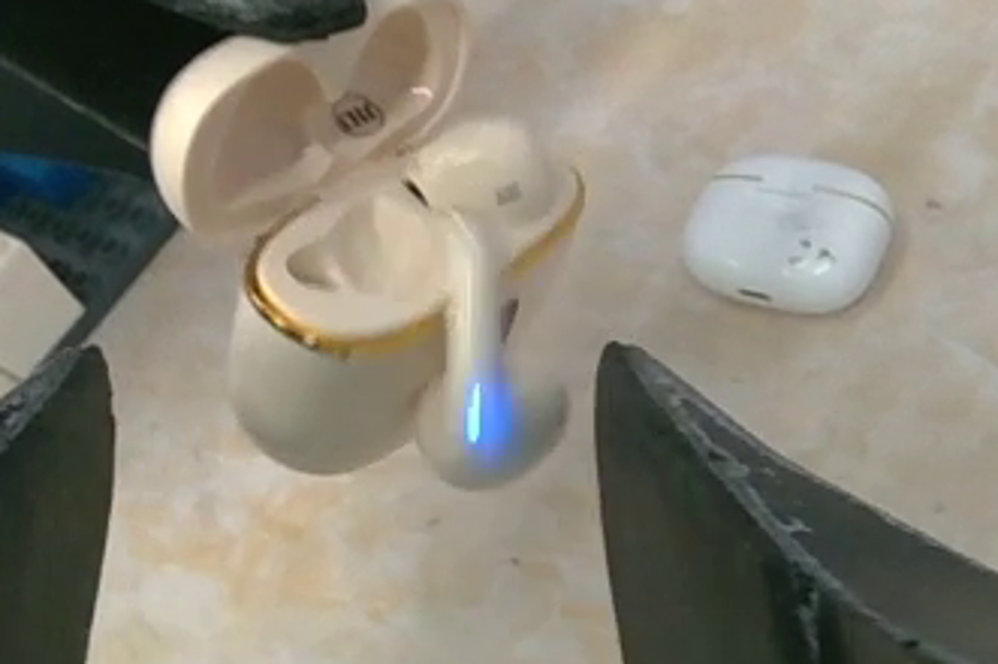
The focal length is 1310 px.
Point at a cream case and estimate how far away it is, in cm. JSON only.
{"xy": [290, 122], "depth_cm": 15.4}
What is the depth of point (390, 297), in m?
0.15
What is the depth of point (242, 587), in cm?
36.8
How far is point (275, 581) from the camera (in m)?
0.36
